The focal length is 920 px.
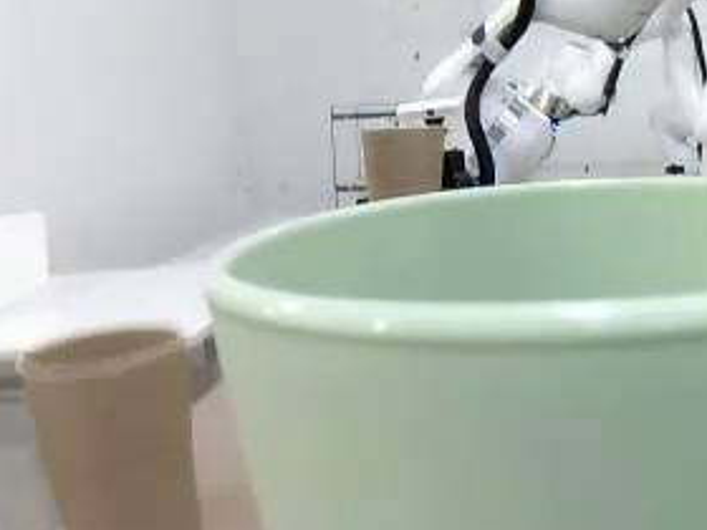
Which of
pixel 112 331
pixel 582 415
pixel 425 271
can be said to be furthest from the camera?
pixel 112 331

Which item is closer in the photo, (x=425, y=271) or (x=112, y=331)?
(x=425, y=271)

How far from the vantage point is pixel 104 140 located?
2.60 m

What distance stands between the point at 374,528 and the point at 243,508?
0.58 metres

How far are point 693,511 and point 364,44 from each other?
3.76 m

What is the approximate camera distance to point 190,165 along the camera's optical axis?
321.7 cm

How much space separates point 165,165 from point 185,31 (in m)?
0.52

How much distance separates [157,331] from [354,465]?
1.429ft

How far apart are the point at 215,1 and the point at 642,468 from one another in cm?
363.3

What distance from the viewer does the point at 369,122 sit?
7.773 feet

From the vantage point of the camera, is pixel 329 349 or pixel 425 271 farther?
pixel 425 271

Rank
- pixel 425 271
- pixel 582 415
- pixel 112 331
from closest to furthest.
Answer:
pixel 582 415, pixel 425 271, pixel 112 331

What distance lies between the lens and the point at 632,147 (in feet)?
10.59

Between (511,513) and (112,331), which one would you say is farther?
(112,331)

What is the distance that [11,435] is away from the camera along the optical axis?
207.0 centimetres

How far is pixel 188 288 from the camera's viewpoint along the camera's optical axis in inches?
62.69

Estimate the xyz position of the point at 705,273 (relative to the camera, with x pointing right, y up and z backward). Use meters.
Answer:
(0.048, -0.001, -0.118)

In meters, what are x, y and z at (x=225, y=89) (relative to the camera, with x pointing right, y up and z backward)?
(-0.519, 0.698, -3.606)

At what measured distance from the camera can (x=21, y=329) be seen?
1.39 m

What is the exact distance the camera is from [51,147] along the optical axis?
230.5cm

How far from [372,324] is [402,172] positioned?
0.89 metres

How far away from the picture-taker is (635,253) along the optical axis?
124 mm

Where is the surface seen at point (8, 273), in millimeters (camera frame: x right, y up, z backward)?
(-635, -5, -1609)
